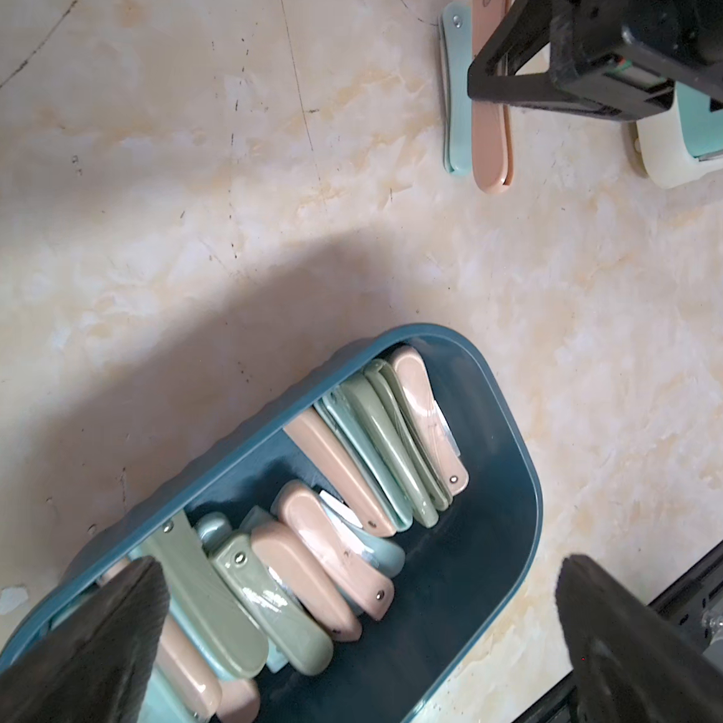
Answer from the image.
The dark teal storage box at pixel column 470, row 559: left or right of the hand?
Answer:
Right.
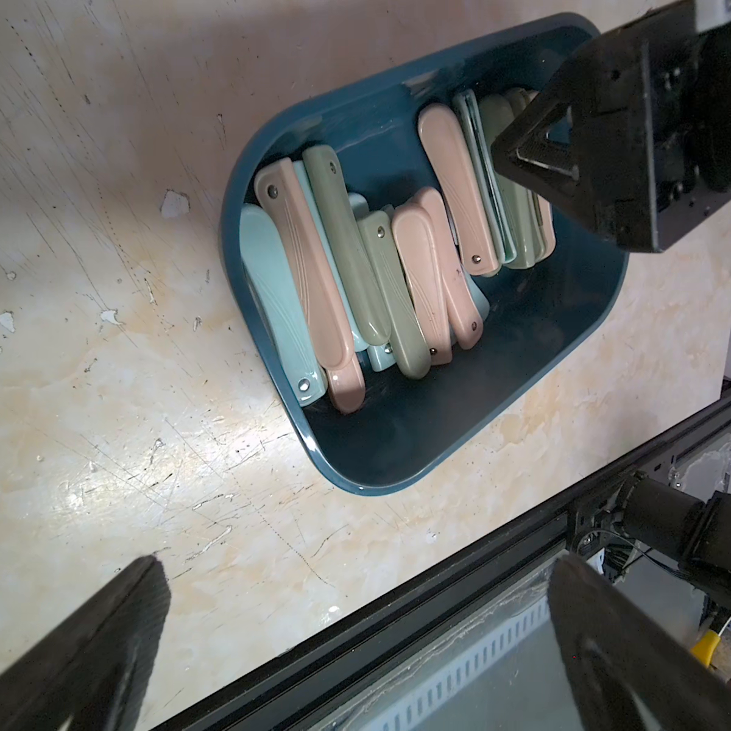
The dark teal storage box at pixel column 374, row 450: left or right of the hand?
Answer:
Right.
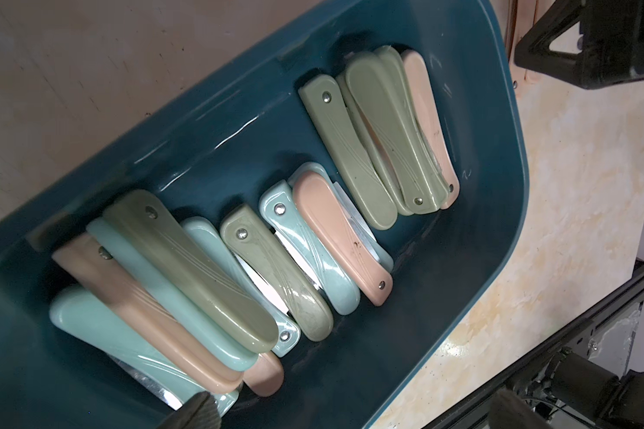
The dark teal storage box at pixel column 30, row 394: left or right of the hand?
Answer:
Left.
